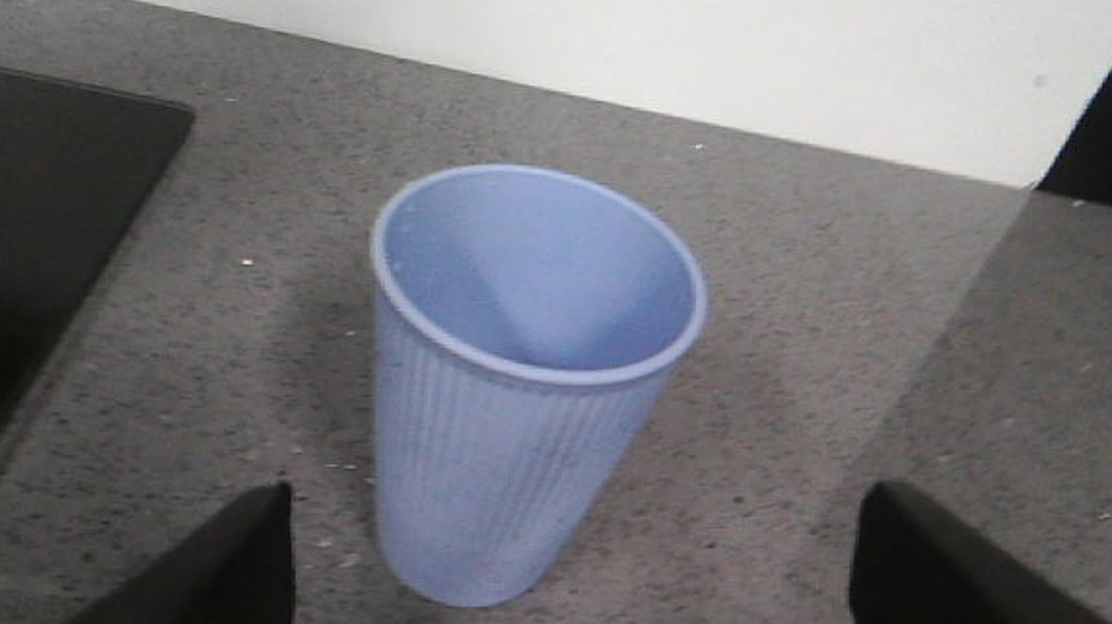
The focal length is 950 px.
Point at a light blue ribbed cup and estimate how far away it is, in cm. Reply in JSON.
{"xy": [525, 376], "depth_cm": 19.8}
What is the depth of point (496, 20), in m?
0.511
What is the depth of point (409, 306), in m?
0.205
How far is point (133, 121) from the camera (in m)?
0.403
